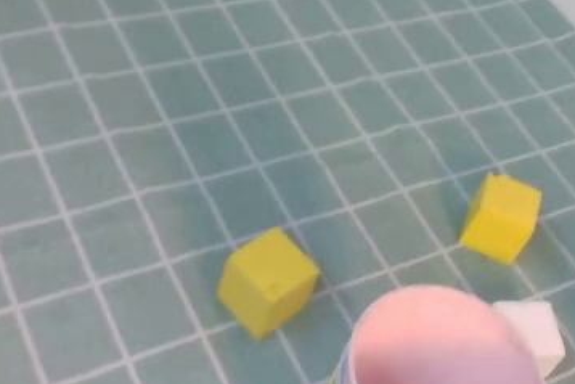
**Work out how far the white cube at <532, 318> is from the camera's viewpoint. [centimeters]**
Maybe 50.4 centimeters.

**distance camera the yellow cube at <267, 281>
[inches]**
Its depth is about 18.5 inches.

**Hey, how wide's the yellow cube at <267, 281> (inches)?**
Around 1.8 inches across.

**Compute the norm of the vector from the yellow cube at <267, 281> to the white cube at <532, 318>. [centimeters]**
It comes to 14.1 centimeters.

